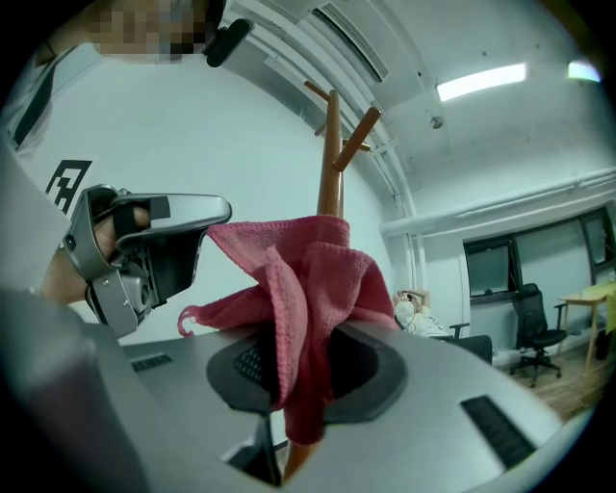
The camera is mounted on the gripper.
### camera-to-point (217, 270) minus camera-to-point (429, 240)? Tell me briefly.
-117.3 cm, approximately.

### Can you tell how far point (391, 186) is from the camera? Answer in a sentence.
I'd estimate 180.9 cm.

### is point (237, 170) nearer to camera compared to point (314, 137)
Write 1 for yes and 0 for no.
1

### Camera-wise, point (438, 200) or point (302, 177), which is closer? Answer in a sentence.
Point (302, 177) is nearer the lens.

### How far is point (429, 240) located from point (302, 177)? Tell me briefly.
About 195.1 cm apart.

